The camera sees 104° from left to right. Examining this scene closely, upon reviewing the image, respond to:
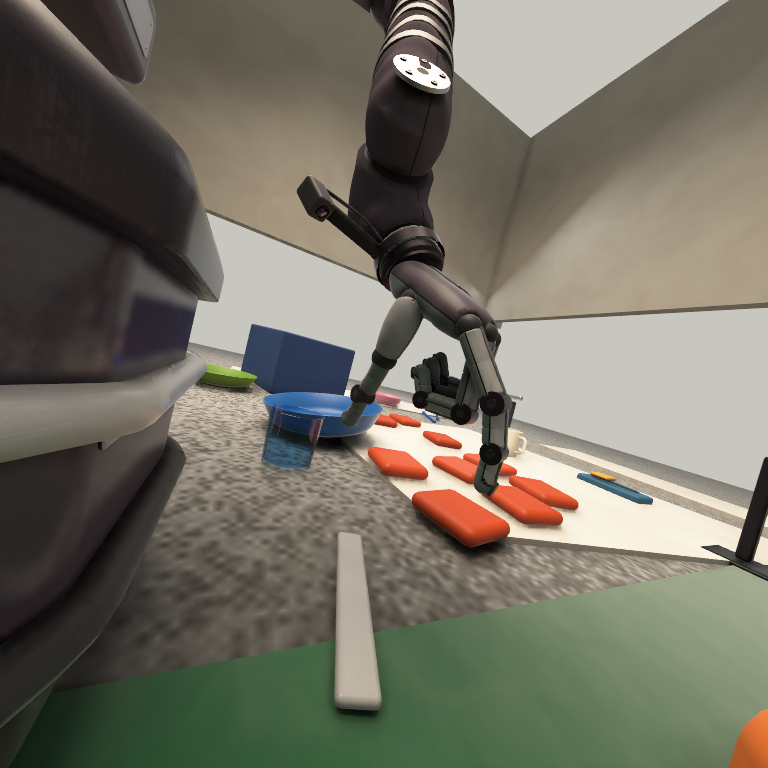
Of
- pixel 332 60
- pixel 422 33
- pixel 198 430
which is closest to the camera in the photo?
pixel 422 33

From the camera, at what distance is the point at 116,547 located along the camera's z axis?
124 mm

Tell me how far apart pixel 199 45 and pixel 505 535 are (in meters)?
3.170

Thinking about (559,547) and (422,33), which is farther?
(559,547)

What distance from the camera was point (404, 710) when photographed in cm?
17.8

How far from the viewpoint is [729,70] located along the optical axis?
1802mm

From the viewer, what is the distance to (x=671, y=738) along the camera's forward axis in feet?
0.663

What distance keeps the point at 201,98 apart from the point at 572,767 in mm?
3088

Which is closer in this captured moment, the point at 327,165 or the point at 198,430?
the point at 198,430

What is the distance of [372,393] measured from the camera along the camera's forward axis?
0.266 meters

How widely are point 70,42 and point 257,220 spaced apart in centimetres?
260.0

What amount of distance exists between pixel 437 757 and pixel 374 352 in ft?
0.821

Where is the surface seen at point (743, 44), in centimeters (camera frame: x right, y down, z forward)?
(213.5, -201.6, 176.8)

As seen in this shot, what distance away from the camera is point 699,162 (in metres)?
1.839

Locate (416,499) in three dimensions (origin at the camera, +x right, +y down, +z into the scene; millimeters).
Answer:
(48, 171, 441)

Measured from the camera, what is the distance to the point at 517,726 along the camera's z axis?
18.5 cm

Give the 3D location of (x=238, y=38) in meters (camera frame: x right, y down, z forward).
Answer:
(-0.987, -2.344, 2.020)

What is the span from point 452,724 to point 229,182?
2777 millimetres

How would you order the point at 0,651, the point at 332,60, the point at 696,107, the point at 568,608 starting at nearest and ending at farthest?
the point at 0,651, the point at 568,608, the point at 696,107, the point at 332,60

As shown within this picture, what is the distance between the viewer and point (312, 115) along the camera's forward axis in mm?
2274

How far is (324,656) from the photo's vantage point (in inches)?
7.81

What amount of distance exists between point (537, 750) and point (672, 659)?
0.686ft

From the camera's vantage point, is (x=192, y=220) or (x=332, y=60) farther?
(x=332, y=60)
